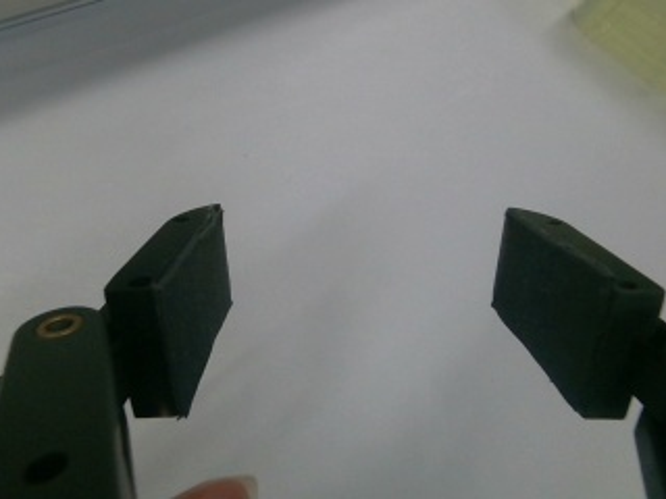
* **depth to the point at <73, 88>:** 18.3 cm
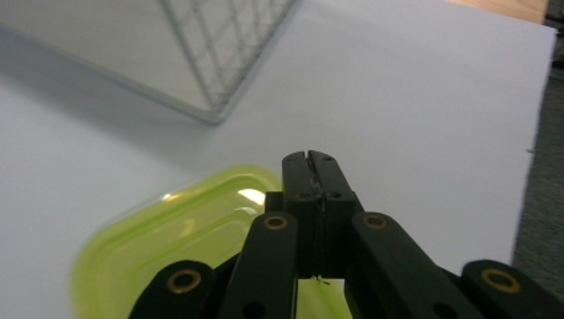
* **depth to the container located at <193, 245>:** 18.8 cm
